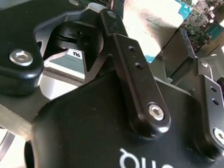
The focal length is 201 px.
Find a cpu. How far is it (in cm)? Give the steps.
Location: (154, 9)
Opposite edges: (125, 0), (171, 36)
Size in pixels = √((171 − 125)² + (36 − 0)²) = 58 px
Actual size ≈ 3.9 cm
Depth = focal length × actual size ÷ size in pixels = 201 × 3.9 ÷ 58 = 13.5 cm
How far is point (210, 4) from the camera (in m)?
0.293
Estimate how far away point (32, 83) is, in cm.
6.1
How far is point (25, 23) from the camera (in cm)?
7.1
